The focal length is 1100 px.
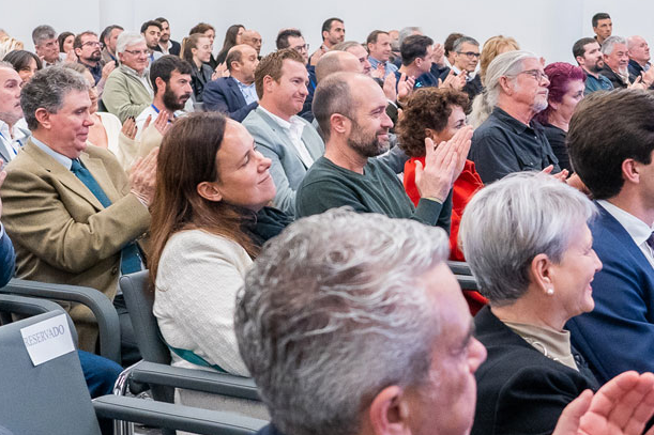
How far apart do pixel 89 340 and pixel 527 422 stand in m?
1.58

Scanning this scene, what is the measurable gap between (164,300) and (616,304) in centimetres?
95

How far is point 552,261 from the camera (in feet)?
6.22

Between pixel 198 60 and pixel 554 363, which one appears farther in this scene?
pixel 198 60

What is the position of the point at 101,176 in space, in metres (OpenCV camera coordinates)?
(-0.71, -0.13, 3.50)

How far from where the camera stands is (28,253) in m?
3.16

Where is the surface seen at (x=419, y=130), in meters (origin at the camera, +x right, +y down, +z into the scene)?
(0.32, -0.30, 3.79)

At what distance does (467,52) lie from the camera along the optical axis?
8334 millimetres

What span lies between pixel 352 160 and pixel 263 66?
130 centimetres

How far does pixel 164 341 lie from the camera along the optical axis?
8.14 feet

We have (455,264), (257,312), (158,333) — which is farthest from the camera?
(455,264)

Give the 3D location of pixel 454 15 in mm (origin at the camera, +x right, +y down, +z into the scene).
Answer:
(1444, -2293, 12303)

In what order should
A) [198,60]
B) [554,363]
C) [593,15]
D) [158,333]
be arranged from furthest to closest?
[593,15] > [198,60] > [158,333] > [554,363]

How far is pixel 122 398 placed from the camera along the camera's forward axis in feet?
7.20

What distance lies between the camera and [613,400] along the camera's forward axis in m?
1.42

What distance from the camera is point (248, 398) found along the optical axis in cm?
222

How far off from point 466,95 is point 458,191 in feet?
1.48

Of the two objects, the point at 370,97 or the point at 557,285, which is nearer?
the point at 557,285

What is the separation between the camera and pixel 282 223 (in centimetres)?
295

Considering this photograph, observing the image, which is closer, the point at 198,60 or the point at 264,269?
the point at 264,269

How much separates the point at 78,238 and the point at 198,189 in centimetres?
66

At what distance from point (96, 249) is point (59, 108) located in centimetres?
47

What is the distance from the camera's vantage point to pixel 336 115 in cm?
323
